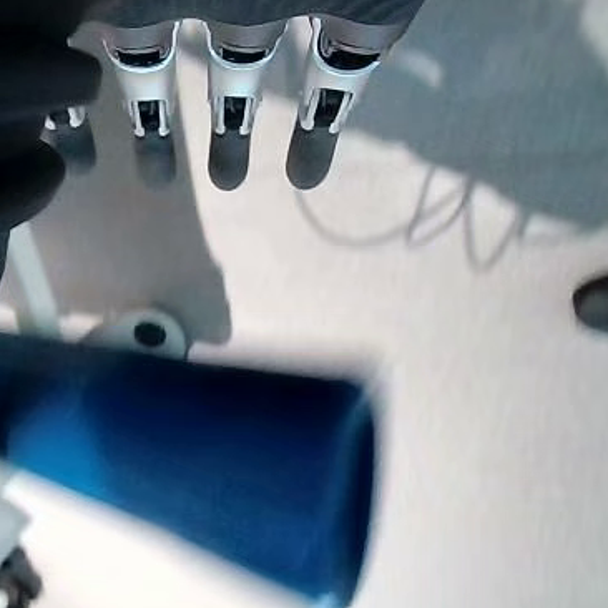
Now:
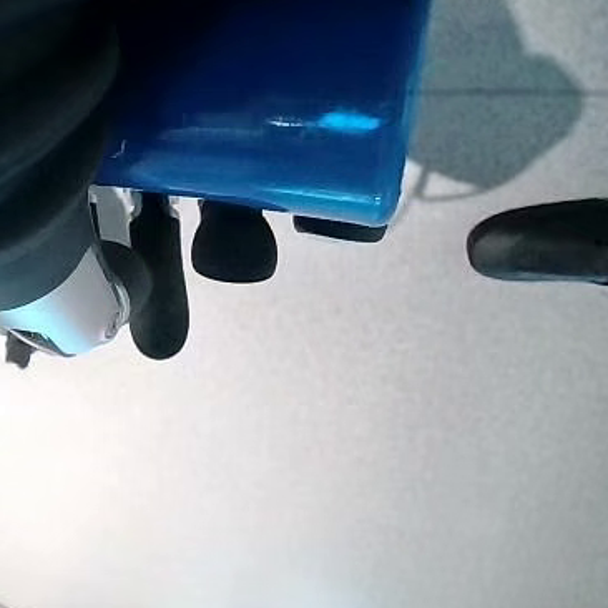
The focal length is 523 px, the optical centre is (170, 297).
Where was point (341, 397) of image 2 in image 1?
[445, 455]
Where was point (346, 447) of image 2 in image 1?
[454, 507]
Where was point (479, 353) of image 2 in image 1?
[596, 413]
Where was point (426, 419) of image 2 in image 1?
[541, 481]
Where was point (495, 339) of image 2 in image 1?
out of view
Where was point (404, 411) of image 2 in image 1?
[516, 471]
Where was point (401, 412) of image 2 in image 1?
[513, 473]
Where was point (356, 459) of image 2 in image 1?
[466, 520]
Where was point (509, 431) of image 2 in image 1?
out of view
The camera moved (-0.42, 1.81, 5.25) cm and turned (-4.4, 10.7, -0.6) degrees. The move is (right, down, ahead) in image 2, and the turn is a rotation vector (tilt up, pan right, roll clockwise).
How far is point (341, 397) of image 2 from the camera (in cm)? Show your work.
Match in image 1: (445, 455)
Lens distortion: small
Without the rotation = (445, 455) rotated by (4.4, -10.7, 0.6) degrees = (325, 404)
Disparity in x = 325 - 341 = -16 px
Pixels from centre = 325 - 170 = 155 px
Depth = (focal length · move right - pixels from centre · move ahead) / disparity = (523 · (-0.42) - 155 · 5.25) / (-16) = (-219.66 - 813.75) / (-16) = -1033.41 / (-16) = 64.6 cm
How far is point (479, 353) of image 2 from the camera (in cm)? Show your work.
Match in image 1: (596, 413)
Lens distortion: small
Without the rotation = (596, 413) rotated by (4.4, -10.7, 0.6) degrees = (449, 364)
Disparity in x = 449 - 479 = -30 px
Pixels from centre = 449 - 170 = 279 px
Depth = (focal length · move right - pixels from centre · move ahead) / disparity = (523 · (-0.42) - 279 · 5.25) / (-30) = (-219.66 - 1464.75) / (-30) = -1684.41 / (-30) = 56.1 cm
